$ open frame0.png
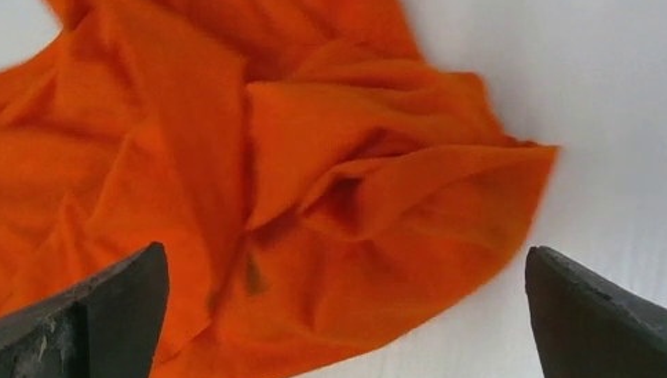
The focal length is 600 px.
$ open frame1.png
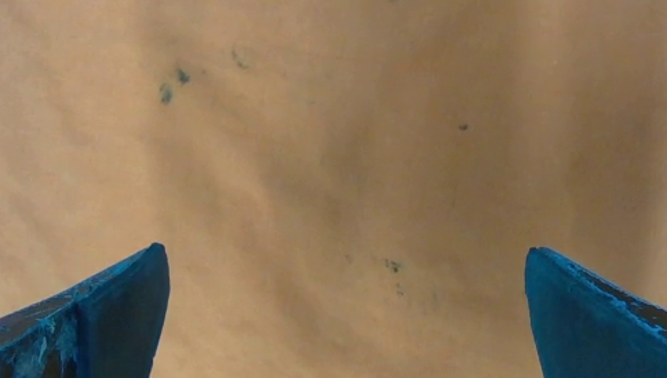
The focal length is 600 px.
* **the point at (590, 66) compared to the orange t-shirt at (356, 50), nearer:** the point at (590, 66)
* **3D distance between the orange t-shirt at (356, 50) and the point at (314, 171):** 0.039 metres
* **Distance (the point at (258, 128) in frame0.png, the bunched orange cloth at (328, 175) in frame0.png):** 0.045 metres
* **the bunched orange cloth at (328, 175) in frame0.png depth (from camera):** 0.277 metres
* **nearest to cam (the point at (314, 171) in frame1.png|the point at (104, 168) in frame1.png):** the point at (314, 171) in frame1.png
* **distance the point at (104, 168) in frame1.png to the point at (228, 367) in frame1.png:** 0.083 metres
